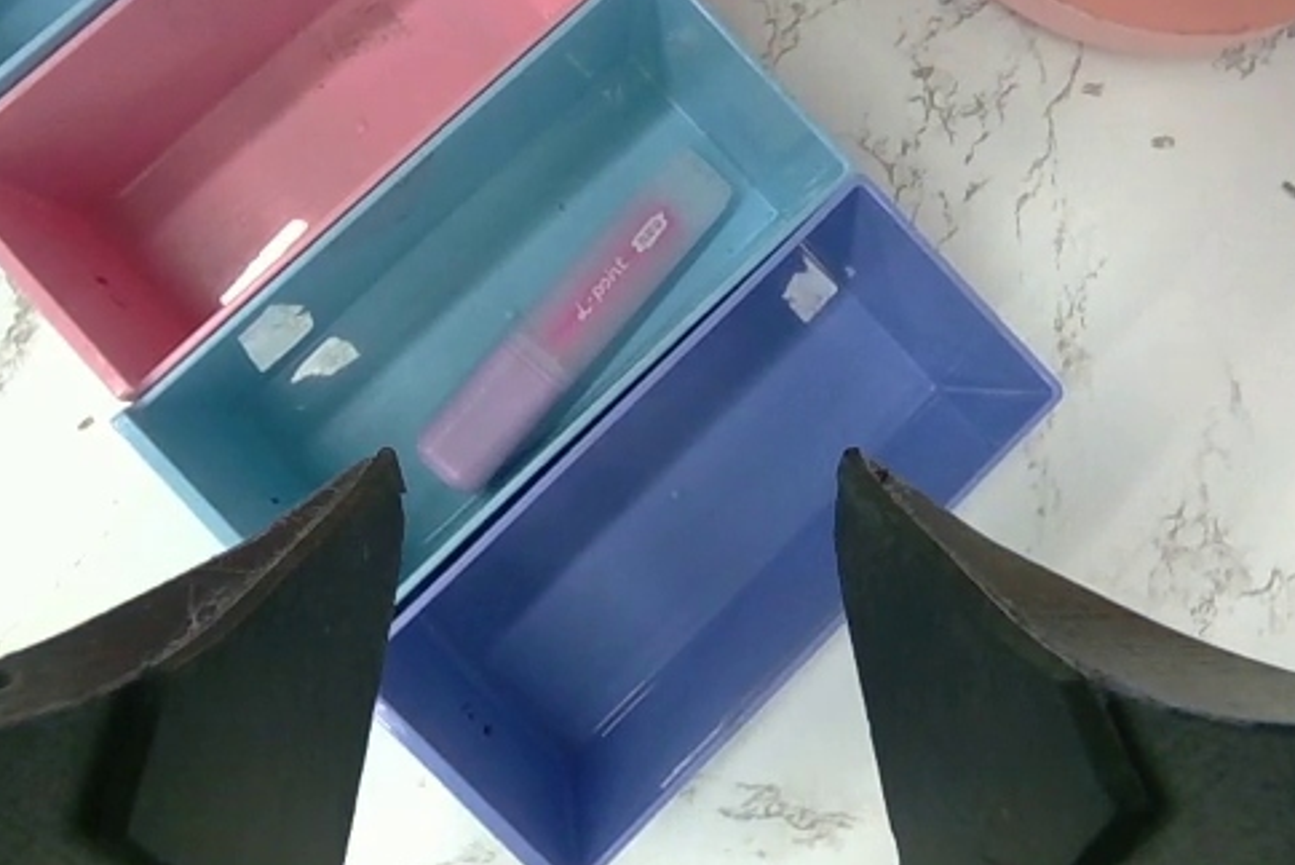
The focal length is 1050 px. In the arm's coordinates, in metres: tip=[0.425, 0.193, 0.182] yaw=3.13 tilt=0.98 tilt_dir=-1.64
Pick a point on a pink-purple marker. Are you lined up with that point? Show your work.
Pink-purple marker: at (654, 231)
Where the gripper would land, going straight down: (575, 469)
Gap right in the picture ≈ 0.022 m
Gap up in the picture ≈ 0.067 m
Picture right, in the arm's axes = (cos(yaw), sin(yaw)) = (cos(3.13), sin(3.13)) = (-1.000, 0.012)
Picture up, in the arm's axes = (-sin(yaw), cos(yaw)) = (-0.012, -1.000)
Move = gap right · picture right + gap up · picture up = 0.022 · (-1.000, 0.012) + 0.067 · (-0.012, -1.000) = (-0.023, -0.067) m
New position = tip + move = (0.425, 0.193) + (-0.023, -0.067) = (0.402, 0.126) m
Distance to move = √((-0.023)² + (-0.067)²) = 0.071 m
Lined up (within 0.02 m)? 0.071 ≥ 0.02, so no
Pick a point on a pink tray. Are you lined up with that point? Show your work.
Pink tray: at (215, 121)
Where the gripper would land, going straight down: (575, 469)
Gap right in the picture ≈ -0.106 m
Gap up in the picture ≈ 0.103 m
Picture right, in the arm's axes = (cos(yaw), sin(yaw)) = (cos(3.13), sin(3.13)) = (-1.000, 0.012)
Picture up, in the arm's axes = (-sin(yaw), cos(yaw)) = (-0.012, -1.000)
Move = gap right · picture right + gap up · picture up = -0.106 · (-1.000, 0.012) + 0.103 · (-0.012, -1.000) = (0.105, -0.104) m
New position = tip + move = (0.425, 0.193) + (0.105, -0.104) = (0.530, 0.089) m
Distance to move = √(0.105² + (-0.104)²) = 0.148 m
Lined up (within 0.02 m)? 0.148 ≥ 0.02, so no
